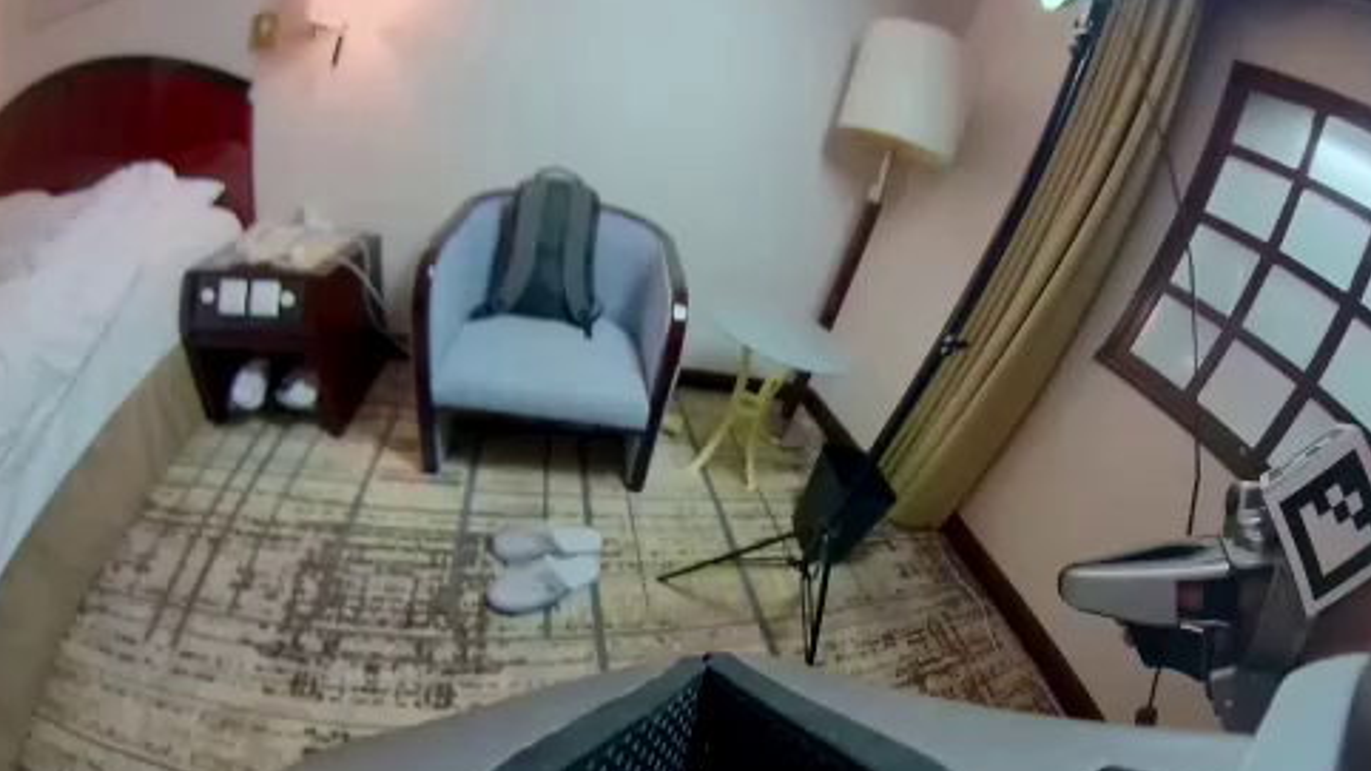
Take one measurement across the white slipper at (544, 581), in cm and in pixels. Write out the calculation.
Real span ≈ 29.0 cm
Edges: (487, 601), (598, 564)
Span in the image = √((598 − 487)² + (601 − 564)²) = 117 px
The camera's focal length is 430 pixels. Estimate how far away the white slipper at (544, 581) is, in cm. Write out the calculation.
Distance = focal length × real span ÷ span in the image = 430 × 29.0 ÷ 117 = 106.6 cm
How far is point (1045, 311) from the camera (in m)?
1.127
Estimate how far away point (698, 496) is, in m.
1.463
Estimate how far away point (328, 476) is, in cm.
101.9
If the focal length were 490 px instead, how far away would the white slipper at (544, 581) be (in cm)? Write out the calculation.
Distance = focal length × real span ÷ span in the image = 490 × 29.0 ÷ 117 = 121.5 cm
